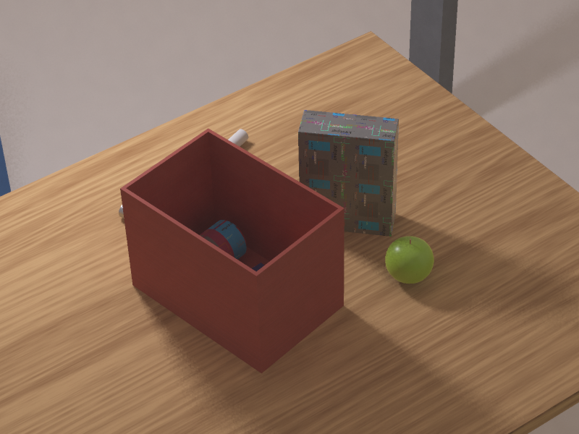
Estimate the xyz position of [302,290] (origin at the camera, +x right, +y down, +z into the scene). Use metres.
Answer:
(0.020, 0.116, 2.429)

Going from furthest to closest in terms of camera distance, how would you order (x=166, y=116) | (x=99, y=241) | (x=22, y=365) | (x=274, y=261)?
(x=166, y=116), (x=99, y=241), (x=22, y=365), (x=274, y=261)

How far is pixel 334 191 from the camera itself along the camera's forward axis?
263.0cm

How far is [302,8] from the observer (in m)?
4.66

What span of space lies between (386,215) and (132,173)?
1.611 feet

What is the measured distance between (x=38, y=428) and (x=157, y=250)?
339 mm

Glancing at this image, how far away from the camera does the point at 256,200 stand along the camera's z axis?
8.413 ft

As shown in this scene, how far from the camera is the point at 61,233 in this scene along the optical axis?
2704 mm

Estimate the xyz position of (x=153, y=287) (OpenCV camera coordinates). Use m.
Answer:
(-0.227, 0.117, 2.558)

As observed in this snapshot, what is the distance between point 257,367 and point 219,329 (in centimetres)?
8.7

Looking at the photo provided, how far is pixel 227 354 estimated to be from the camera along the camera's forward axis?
2.48 m

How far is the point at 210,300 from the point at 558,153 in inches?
75.54

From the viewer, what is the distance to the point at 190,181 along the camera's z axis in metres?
2.58

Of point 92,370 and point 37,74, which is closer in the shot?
point 92,370

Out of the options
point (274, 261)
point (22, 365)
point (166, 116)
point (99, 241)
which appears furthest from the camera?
point (166, 116)

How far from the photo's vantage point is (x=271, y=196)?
2525mm

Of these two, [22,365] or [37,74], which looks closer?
[22,365]

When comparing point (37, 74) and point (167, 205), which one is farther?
point (37, 74)

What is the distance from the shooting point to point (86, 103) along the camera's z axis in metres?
4.34

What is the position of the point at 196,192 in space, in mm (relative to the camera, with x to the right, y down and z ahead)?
(-158, -42, 2610)

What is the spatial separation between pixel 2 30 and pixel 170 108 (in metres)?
0.65

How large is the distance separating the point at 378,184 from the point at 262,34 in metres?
2.04

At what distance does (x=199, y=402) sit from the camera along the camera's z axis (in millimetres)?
2412
